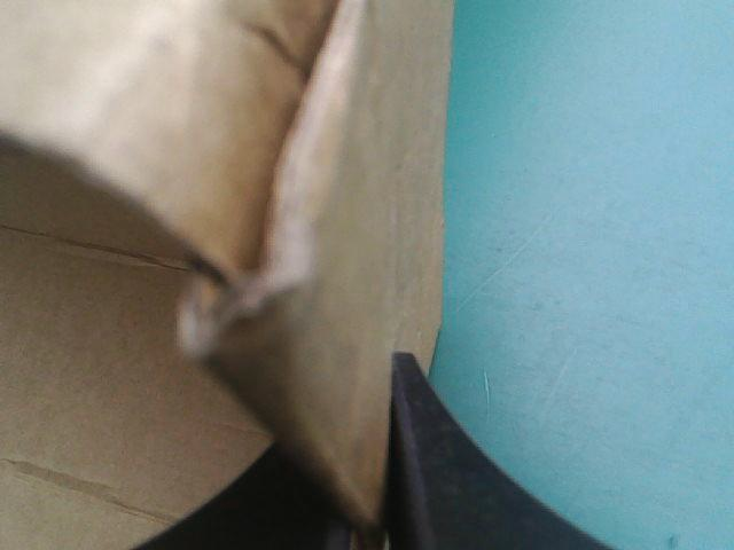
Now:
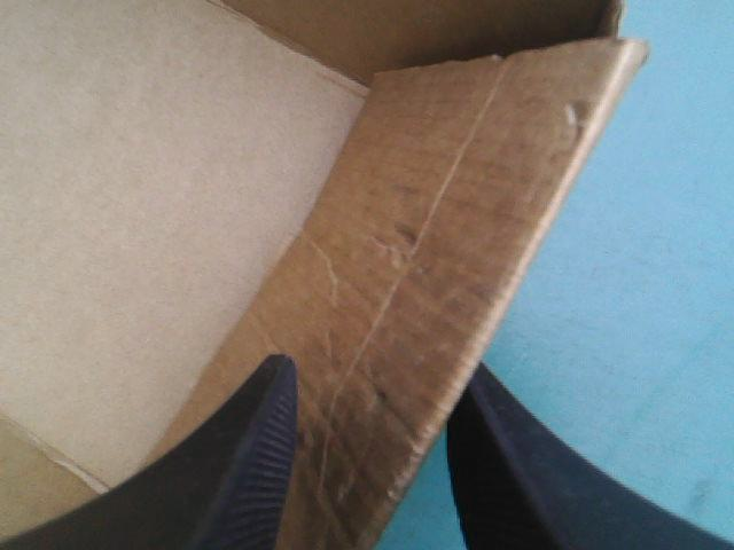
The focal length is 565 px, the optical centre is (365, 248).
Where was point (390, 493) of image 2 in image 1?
moved
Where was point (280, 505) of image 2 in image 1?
on the gripper
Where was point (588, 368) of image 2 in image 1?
[645, 342]
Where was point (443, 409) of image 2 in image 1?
moved
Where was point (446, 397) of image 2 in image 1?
moved
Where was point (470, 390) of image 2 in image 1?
on the gripper
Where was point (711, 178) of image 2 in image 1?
out of view
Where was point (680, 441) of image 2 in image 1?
out of view
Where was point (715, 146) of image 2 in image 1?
out of view
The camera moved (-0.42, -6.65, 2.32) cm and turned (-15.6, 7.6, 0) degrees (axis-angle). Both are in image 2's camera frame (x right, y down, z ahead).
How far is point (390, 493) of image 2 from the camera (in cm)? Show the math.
Same point in image 1: it moved, so can't triangulate
Depth by eye ≈ 10.0 cm
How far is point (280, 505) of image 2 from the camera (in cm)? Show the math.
Same point in image 1: it moves with the camera, so can't triangulate
Depth by eye ≈ 10.6 cm
